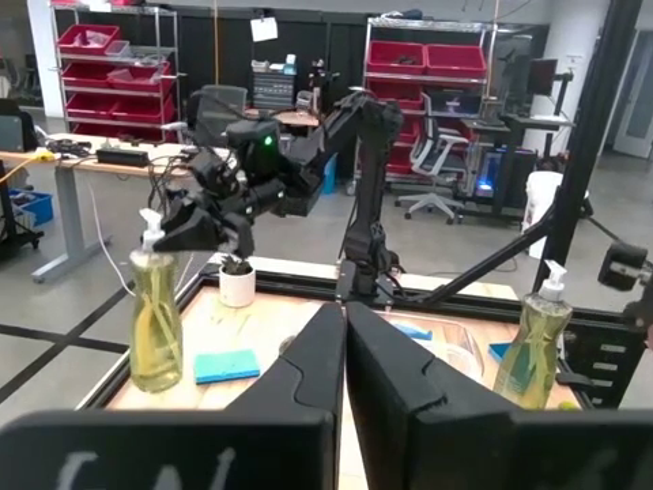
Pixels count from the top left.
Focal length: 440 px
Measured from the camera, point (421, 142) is 430.4 centimetres away.
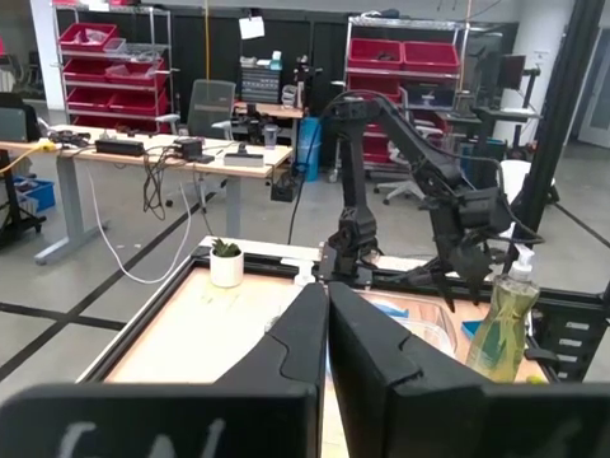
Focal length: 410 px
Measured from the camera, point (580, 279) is 286.1 centimetres away.
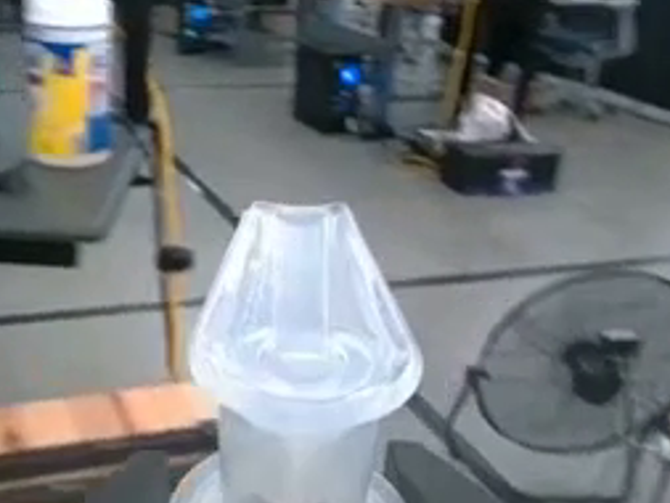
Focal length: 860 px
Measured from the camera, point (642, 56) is 605.7 centimetres away.
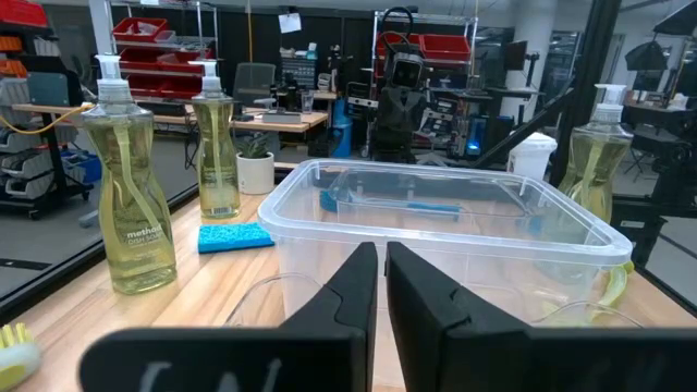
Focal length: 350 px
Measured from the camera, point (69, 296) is 37.4 centimetres away.
